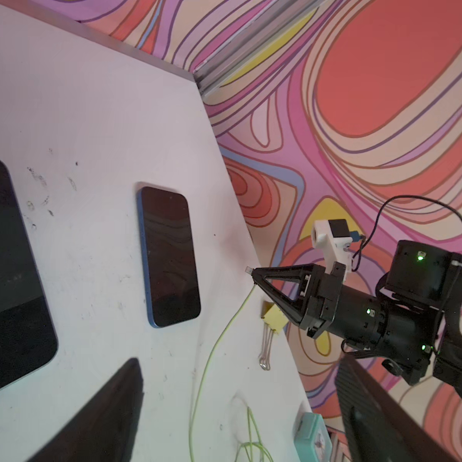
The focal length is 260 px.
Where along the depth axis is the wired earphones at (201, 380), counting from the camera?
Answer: 29.4 centimetres
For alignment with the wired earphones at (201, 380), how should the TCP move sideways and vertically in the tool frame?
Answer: 4.2 centimetres to the left, 19.1 centimetres down
